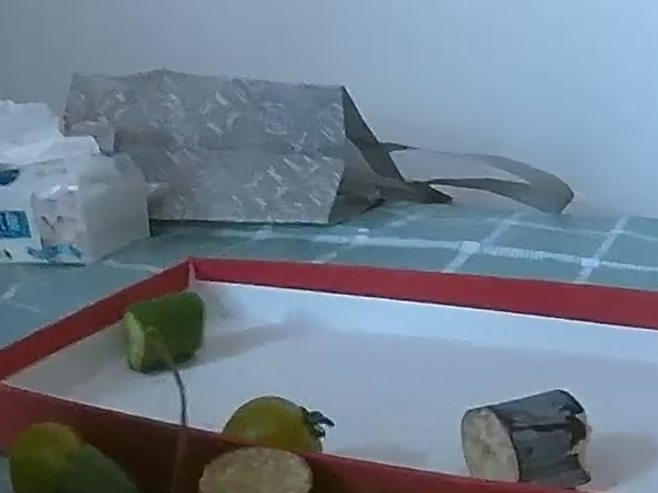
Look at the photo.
Is the green chunk at [165, 328]'s width under 2 cm? Write 1 for yes and 0 for no.
0
Of the cut stub at [519, 440] and the green chunk at [165, 328], which is a longer way from the camera?
The green chunk.
